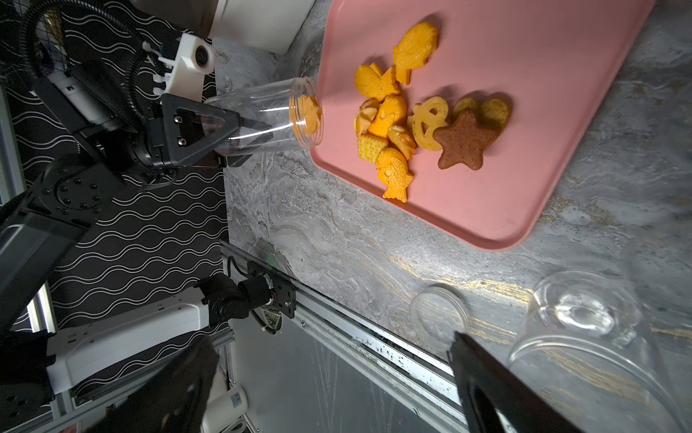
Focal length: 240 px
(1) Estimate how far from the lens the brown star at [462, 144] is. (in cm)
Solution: 21.4 cm
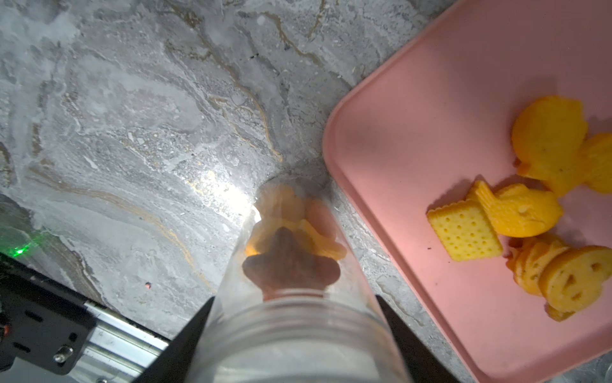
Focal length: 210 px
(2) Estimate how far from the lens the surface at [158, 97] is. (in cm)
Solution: 14.6 cm
